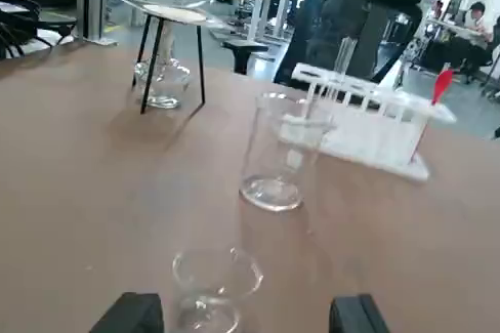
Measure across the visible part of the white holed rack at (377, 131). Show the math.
Actual size ≈ 10.8 cm
Opposite edges: (355, 161), (377, 85)
Size in pixels = sqrt((377 - 355)^2 + (161 - 85)^2) = 79 px
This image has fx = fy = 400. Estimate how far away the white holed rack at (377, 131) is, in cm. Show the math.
Depth = focal length * actual size / size in pixels = 400 * 10.8 / 79 = 54.7 cm
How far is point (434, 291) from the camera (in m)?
0.346
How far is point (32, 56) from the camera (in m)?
0.627
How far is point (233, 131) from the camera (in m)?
0.552
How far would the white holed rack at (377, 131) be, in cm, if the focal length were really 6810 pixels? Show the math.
Depth = focal length * actual size / size in pixels = 6810 * 10.8 / 79 = 931.0 cm
